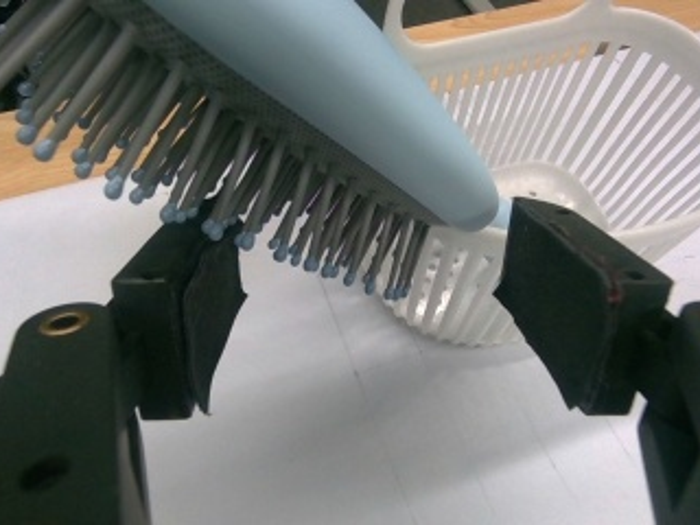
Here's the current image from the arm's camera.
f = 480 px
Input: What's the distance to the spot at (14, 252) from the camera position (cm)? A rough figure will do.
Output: approx. 24 centimeters
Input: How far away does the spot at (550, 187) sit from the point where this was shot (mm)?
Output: approx. 252 millimeters
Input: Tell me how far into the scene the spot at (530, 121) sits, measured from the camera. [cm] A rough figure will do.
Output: approx. 23 centimeters
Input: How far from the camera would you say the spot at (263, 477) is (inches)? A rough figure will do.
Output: approx. 7 inches
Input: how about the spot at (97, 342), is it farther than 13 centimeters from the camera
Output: no
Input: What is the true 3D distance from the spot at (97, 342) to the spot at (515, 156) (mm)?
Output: approx. 226 millimeters
